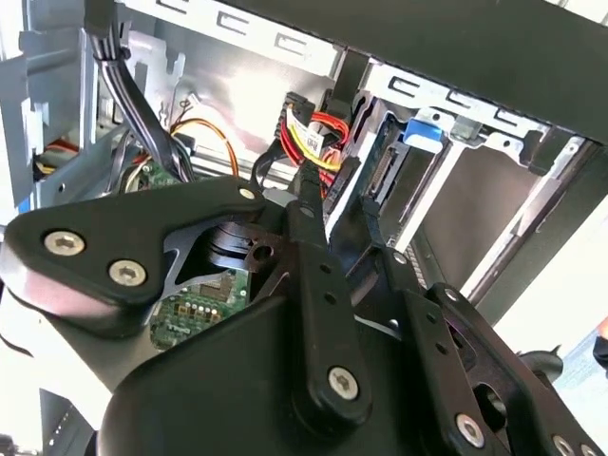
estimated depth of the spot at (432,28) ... 13.2 centimeters.
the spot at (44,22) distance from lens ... 15.5 centimeters.
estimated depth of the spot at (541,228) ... 17.3 centimeters.
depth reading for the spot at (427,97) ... 14.8 centimeters.
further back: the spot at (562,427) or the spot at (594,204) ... The spot at (594,204).
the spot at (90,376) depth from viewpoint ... 6.2 centimeters.
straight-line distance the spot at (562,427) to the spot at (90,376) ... 9.3 centimeters.
